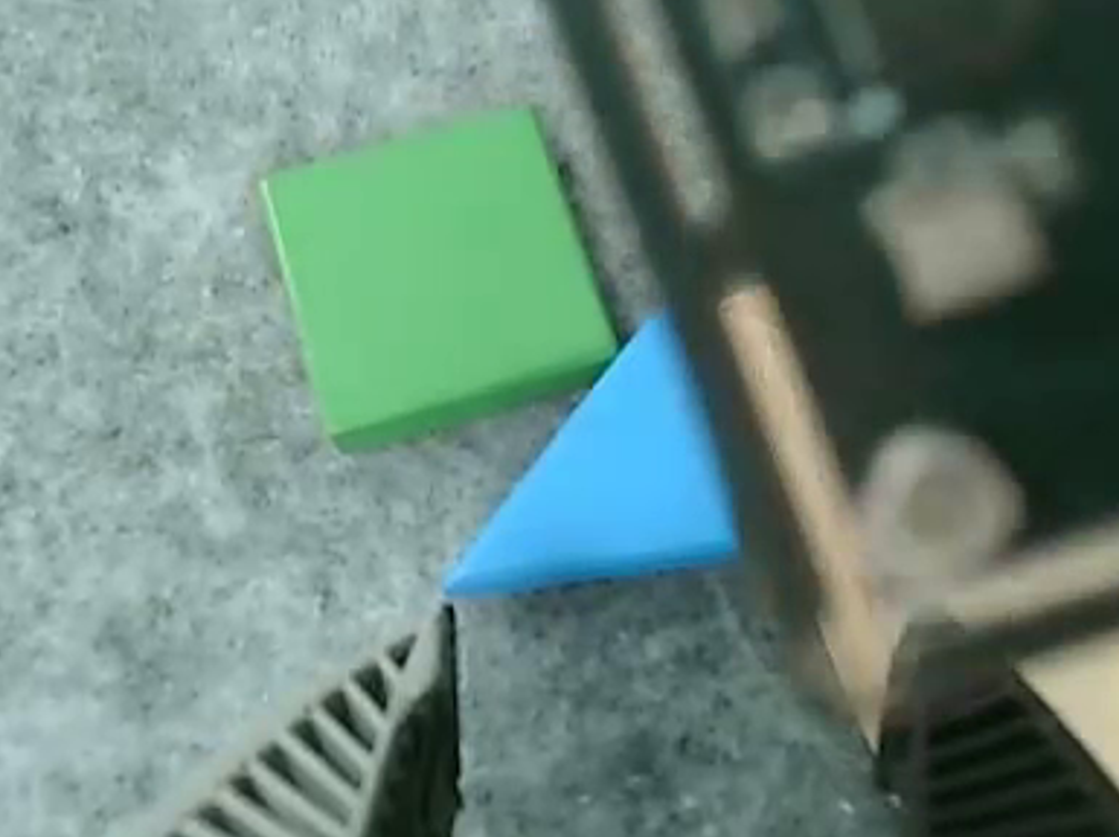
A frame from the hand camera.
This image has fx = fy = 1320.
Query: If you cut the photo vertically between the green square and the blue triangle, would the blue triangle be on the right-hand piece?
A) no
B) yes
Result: B
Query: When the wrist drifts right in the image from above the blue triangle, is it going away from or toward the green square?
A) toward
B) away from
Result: B
